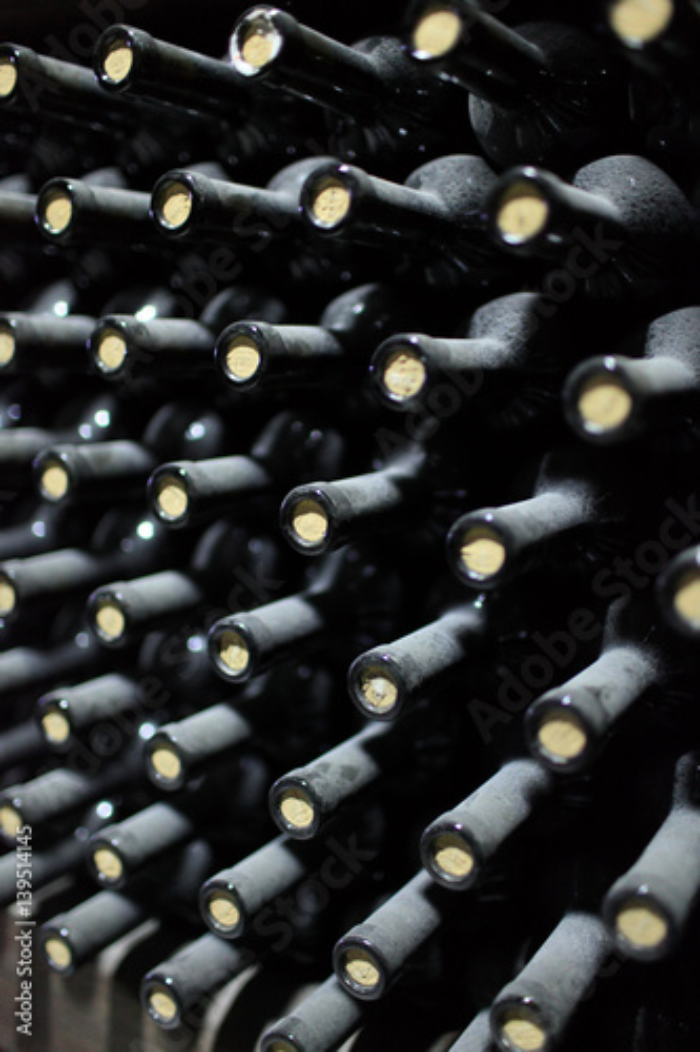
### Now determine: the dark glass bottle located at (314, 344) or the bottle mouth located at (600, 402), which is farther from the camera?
the dark glass bottle

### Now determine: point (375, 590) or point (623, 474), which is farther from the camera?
point (375, 590)

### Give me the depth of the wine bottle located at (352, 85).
667 millimeters

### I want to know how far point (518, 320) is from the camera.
648 millimeters

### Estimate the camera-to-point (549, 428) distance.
686 millimeters

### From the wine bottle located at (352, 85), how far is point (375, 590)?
258 millimeters

